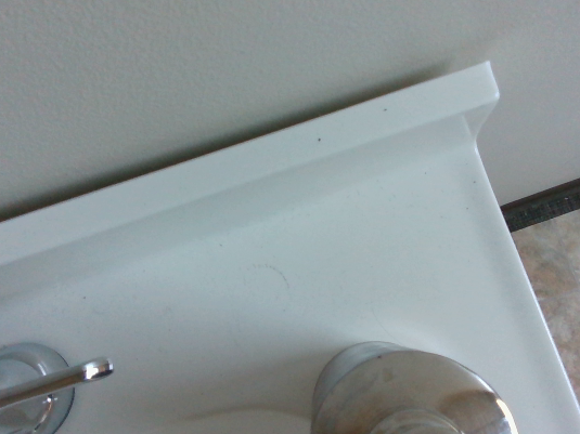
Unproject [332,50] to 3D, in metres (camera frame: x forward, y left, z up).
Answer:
(0.246, -0.016, 0.062)

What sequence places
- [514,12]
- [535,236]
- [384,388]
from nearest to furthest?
[384,388] < [514,12] < [535,236]

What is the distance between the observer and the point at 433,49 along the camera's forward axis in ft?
0.905

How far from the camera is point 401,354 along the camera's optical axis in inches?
8.00

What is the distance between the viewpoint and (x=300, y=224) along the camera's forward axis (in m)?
0.339

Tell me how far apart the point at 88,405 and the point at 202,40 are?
0.670 feet

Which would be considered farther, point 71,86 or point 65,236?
point 65,236

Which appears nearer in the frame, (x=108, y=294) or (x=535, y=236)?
(x=108, y=294)

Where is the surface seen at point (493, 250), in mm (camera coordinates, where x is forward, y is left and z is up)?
(336, -104, -17)

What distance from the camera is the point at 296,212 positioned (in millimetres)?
339

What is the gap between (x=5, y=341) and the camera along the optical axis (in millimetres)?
332

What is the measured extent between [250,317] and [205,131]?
4.02 inches

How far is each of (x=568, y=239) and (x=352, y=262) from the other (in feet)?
3.217

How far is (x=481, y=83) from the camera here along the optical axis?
0.287 metres

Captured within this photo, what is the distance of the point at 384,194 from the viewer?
0.340m

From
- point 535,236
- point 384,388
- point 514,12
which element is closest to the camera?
point 384,388

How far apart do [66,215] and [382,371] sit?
15.7cm

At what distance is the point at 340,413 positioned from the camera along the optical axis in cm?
19.3

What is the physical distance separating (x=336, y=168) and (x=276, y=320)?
0.084m

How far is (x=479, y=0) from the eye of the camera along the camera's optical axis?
0.245m

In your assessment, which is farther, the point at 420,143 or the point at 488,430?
the point at 420,143

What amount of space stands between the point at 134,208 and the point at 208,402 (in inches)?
4.26

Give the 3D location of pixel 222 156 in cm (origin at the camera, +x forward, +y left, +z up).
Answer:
(28.5, 2.9, 2.6)
